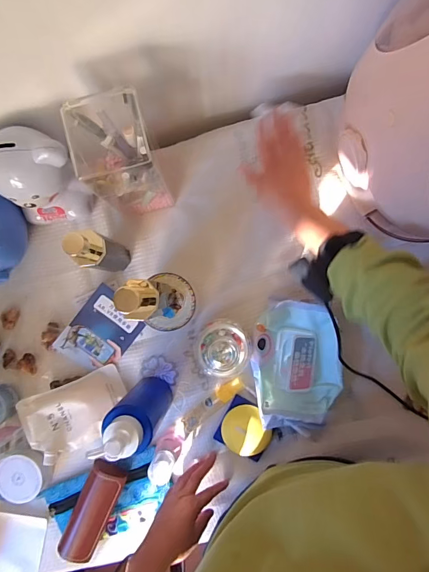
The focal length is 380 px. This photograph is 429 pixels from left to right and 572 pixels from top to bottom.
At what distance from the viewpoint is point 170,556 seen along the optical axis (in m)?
0.490

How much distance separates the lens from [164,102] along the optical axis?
573mm

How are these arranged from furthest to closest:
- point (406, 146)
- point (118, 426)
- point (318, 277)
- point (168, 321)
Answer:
point (168, 321), point (318, 277), point (118, 426), point (406, 146)

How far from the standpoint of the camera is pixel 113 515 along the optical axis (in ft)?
1.958

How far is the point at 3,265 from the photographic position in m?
0.555

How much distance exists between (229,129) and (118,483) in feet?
1.922

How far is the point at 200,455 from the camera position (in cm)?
60.5

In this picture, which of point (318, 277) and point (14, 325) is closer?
point (318, 277)

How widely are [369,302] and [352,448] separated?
0.275 metres

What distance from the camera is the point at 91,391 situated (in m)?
0.597

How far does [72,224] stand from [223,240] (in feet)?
0.822

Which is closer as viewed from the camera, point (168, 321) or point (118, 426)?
point (118, 426)

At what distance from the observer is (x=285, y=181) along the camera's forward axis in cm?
54.3

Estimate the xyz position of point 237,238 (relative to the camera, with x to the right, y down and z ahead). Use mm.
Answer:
(38, -76, 617)

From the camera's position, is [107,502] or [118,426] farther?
[107,502]

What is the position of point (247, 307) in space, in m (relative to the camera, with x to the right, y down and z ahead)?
(0.053, 0.035, 0.613)

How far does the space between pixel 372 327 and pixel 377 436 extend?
8.86 inches

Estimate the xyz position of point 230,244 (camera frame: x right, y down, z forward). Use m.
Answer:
(0.026, -0.066, 0.619)

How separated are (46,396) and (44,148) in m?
0.369

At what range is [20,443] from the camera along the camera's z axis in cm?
60.3

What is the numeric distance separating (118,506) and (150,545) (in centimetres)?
12.2

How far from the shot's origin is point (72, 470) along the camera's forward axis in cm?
61.4

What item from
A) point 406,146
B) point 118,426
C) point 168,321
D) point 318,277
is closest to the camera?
point 406,146
